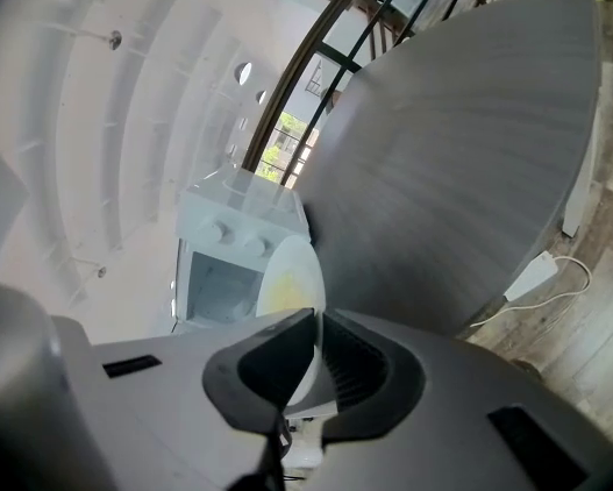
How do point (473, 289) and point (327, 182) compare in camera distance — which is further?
point (327, 182)

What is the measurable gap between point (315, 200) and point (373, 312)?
13.13 inches

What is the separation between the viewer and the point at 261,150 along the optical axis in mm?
804

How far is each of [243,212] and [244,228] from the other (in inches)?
1.15

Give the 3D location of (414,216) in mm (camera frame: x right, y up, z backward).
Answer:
(106, 26, -153)

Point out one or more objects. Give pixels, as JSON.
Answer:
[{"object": "white cable", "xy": [589, 282]}]

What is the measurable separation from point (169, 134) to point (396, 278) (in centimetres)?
523.4

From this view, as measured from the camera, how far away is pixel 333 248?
11.24 inches

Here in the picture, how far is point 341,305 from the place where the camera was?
22.0 centimetres

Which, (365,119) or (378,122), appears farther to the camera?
(365,119)

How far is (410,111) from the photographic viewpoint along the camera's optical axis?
18.7cm

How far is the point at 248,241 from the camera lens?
30.4 centimetres

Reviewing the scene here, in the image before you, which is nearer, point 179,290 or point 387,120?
point 387,120

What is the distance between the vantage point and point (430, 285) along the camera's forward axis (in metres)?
0.121

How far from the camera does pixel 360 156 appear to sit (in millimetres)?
292

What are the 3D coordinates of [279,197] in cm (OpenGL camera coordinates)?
(-7.0, 12.4, -44.1)

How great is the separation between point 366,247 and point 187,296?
0.463 meters

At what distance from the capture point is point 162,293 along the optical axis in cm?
341.1
